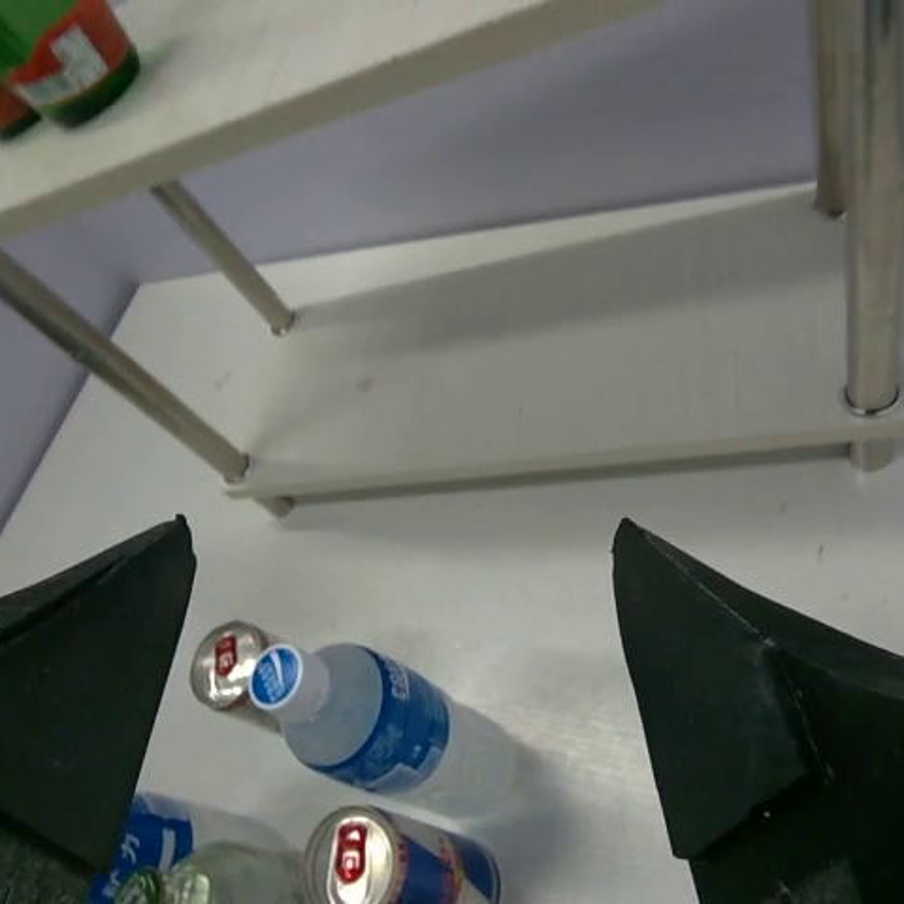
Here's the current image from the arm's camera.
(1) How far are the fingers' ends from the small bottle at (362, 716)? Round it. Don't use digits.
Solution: twenty-one centimetres
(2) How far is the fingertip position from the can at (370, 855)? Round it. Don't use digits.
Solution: twenty-five centimetres
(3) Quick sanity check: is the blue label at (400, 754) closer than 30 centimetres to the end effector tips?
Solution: yes
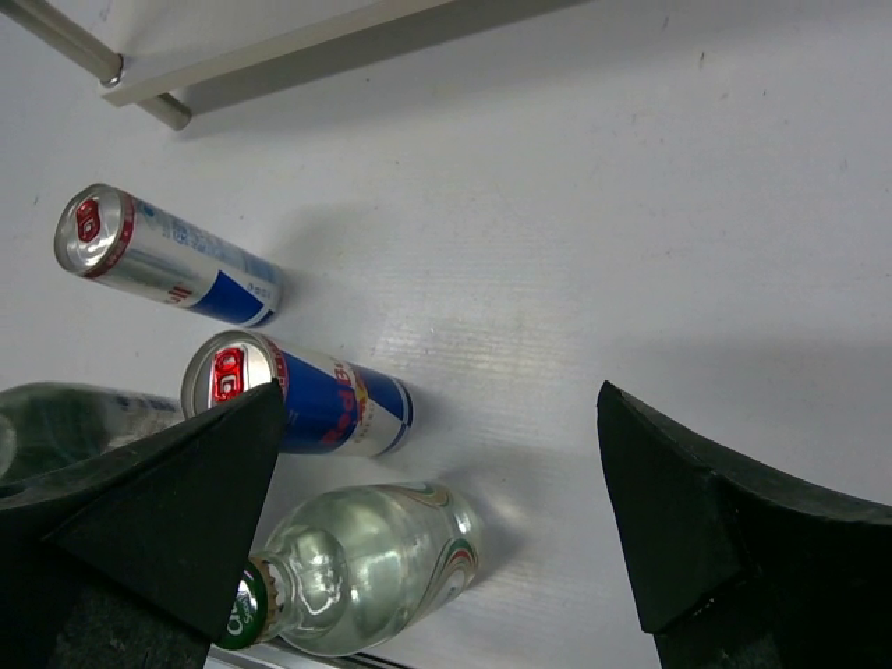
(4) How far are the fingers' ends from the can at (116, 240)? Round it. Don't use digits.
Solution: twenty-three centimetres
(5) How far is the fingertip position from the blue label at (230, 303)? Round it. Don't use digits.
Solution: twenty-six centimetres
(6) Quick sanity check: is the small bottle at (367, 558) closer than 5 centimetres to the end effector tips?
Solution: no
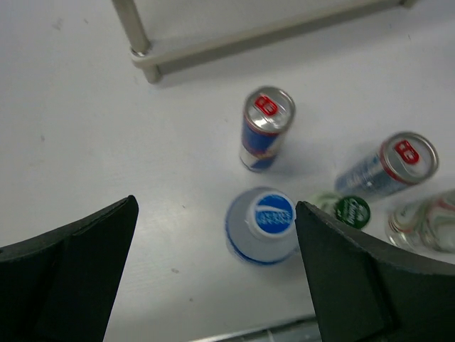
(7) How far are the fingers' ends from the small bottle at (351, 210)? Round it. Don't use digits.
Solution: twelve centimetres
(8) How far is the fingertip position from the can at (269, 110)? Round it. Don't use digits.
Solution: sixteen centimetres
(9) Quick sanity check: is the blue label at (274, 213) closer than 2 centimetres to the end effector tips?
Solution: no
